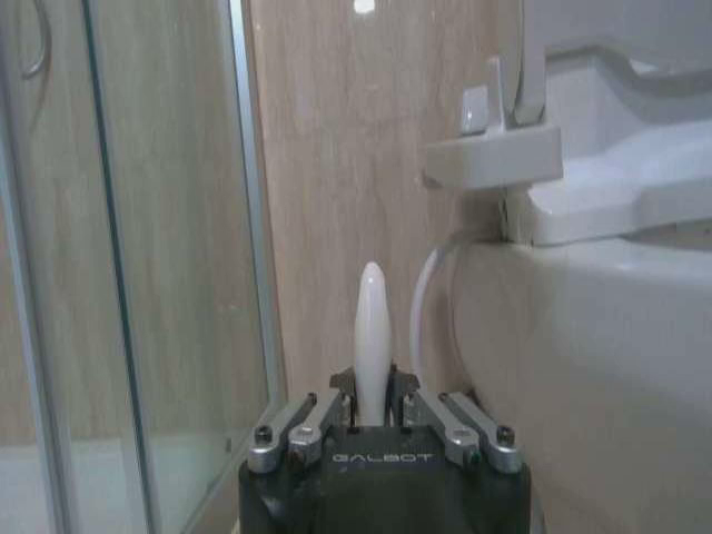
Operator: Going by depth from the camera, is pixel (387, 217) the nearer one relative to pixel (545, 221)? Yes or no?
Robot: No.
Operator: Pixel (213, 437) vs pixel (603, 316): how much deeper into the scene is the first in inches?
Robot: About 15.6 inches.
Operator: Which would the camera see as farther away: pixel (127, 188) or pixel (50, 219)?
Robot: Pixel (127, 188).
